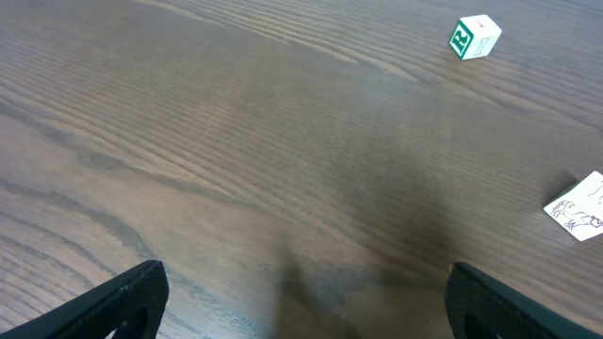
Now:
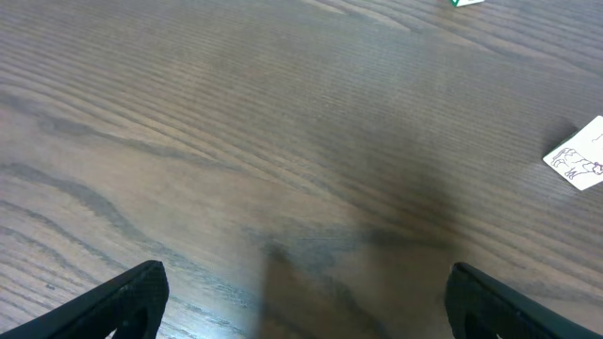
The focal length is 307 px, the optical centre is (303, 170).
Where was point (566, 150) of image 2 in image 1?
[565, 202]
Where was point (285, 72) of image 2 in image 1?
[301, 116]
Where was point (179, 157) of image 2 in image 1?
[202, 193]
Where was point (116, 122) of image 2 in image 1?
[146, 158]
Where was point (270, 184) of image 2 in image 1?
[285, 222]
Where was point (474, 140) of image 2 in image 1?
[477, 188]
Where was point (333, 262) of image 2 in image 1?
[342, 300]
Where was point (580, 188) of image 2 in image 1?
[580, 239]
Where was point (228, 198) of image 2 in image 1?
[246, 234]
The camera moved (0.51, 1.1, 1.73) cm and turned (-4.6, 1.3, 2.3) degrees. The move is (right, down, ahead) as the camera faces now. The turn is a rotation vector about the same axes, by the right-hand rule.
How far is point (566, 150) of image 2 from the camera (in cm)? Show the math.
Match in image 1: (565, 202)
Lens distortion: small
Without the rotation = (565, 202) rotated by (4.6, -1.3, -2.3) degrees = (553, 167)
Disparity in y = 167 - 150 = 17 px
Pixels from centre = 167 - 170 = -3 px
Depth = (focal length × move down - pixels from centre × move ahead) / disparity = (307 × 1.1 - (-3) × 1.73) / 17 = (337.7 - (-5.19)) / 17 = 342.89 / 17 = 20.2 cm
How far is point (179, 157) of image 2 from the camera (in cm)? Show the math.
Match in image 1: (202, 193)
Lens distortion: small
Without the rotation = (202, 193) rotated by (4.6, -1.3, -2.3) degrees = (195, 173)
Disparity in x = 195 - 179 = 16 px
Pixels from centre = 195 - 303 = -108 px
Depth = (focal length × move right - pixels from centre × move ahead) / disparity = (307 × 0.51 - (-108) × 1.73) / 16 = (156.57 - (-186.84)) / 16 = 343.41 / 16 = 21.5 cm
